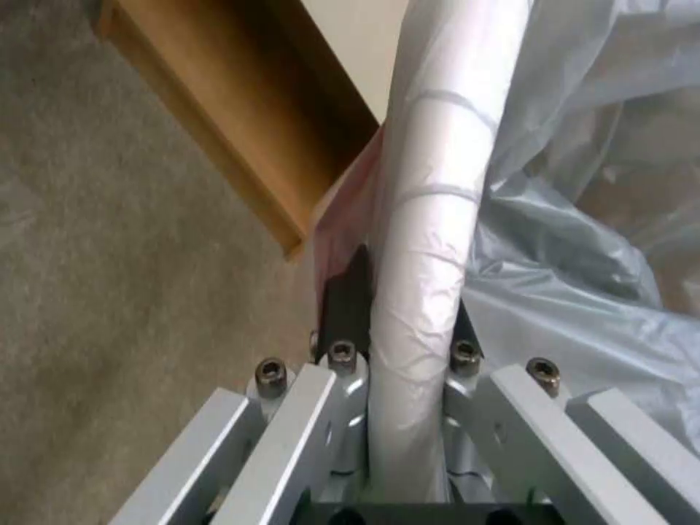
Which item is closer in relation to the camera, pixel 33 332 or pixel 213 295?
pixel 33 332

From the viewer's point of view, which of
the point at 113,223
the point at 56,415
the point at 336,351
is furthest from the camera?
the point at 113,223

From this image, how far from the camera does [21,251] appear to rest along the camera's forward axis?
0.39m

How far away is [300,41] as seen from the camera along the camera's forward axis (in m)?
0.73

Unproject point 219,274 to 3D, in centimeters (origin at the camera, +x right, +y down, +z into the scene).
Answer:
(-19.9, 1.4, 54.3)

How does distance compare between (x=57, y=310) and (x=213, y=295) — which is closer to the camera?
(x=57, y=310)

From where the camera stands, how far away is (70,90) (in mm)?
463

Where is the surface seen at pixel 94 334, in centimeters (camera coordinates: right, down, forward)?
(-30.3, 6.4, 41.8)

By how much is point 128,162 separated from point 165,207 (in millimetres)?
65

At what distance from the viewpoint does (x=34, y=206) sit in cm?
40.7

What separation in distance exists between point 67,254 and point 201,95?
24.6 centimetres

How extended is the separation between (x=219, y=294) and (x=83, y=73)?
0.949 feet

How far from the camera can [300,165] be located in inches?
25.56

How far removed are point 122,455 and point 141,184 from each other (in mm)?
265

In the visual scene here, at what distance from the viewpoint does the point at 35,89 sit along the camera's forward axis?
436mm

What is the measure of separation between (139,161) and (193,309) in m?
0.17

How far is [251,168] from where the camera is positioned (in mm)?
570

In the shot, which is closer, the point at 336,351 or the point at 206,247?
the point at 336,351

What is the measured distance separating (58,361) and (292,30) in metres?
0.58

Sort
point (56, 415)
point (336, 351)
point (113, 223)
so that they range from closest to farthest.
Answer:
1. point (336, 351)
2. point (56, 415)
3. point (113, 223)

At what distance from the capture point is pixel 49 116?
0.44m

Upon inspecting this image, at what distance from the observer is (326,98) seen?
0.76 meters

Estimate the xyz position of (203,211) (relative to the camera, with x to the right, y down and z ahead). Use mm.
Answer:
(-227, -59, 549)
